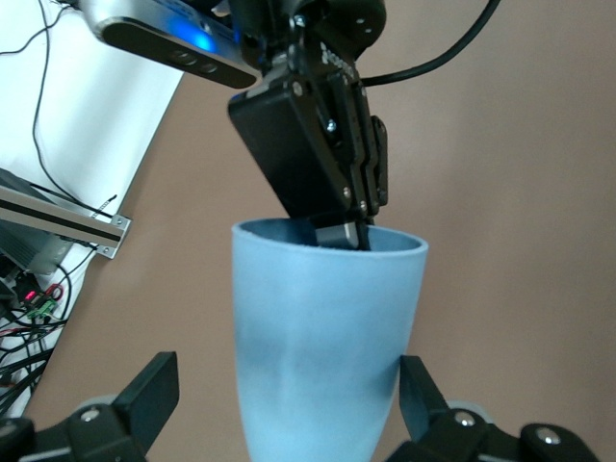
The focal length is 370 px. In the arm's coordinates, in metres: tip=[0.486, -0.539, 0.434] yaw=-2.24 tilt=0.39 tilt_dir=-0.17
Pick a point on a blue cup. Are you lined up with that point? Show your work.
Blue cup: at (323, 346)
Where the gripper would land: (287, 376)
Error right in the image ≈ 0.020 m
Error up in the image ≈ 0.013 m
Image right, in the arm's axes = (cos(yaw), sin(yaw)) = (cos(-2.24), sin(-2.24)) = (-0.620, -0.784)
Image up, in the arm's axes = (-sin(yaw), cos(yaw)) = (0.784, -0.620)
Move = error right * image right + error up * image up = 0.020 * (-0.620, -0.784) + 0.013 * (0.784, -0.620) = (-0.002, -0.024) m
Goal = tip + move = (0.486, -0.539) + (-0.002, -0.024) = (0.484, -0.563) m
Distance to move = sqrt((-0.002)^2 + (-0.024)^2) = 0.024 m
Lined up (within 0.02 m)? 0.024 >= 0.02, so no
